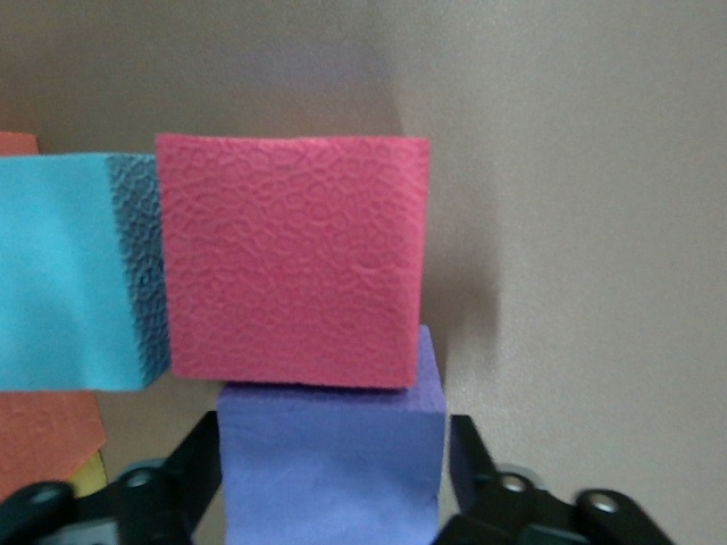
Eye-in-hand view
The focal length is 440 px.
Depth estimate for the purple block near <329, 454>, please.
11.7 cm
Depth estimate for the red block near <290, 261>, please.
9.9 cm
Depth estimate for pixel <18, 123>, please.
15.3 cm
Depth estimate for pixel <699, 21>, please.
13.7 cm
Depth estimate for pixel <377, 92>, please.
14.6 cm
